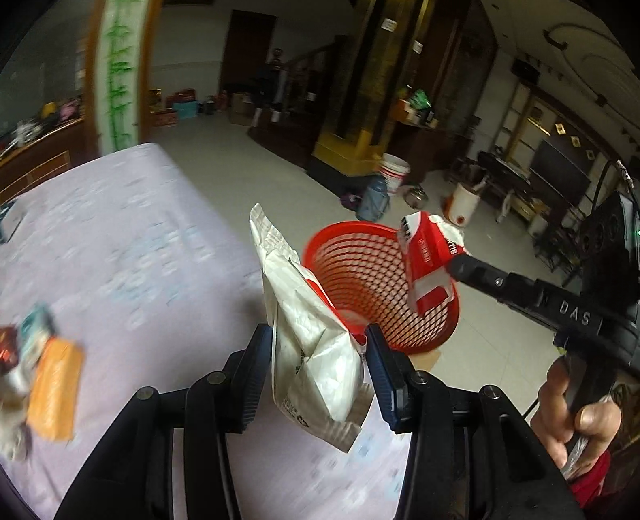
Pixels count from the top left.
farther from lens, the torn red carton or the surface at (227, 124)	surface at (227, 124)
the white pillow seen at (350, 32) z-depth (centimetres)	White pillow not visible
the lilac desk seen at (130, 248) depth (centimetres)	26.9
